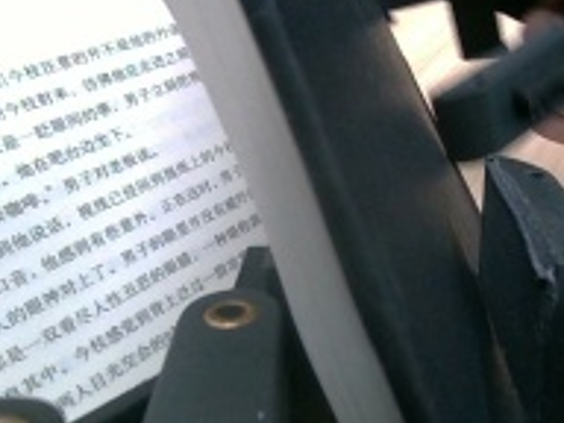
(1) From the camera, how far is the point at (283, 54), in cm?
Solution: Roughly 5.7 cm
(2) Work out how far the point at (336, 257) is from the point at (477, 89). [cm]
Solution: Roughly 9.9 cm
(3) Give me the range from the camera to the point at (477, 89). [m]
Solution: Roughly 0.145 m
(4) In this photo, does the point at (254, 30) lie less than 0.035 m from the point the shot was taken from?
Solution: No
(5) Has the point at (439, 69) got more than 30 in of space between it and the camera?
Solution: No
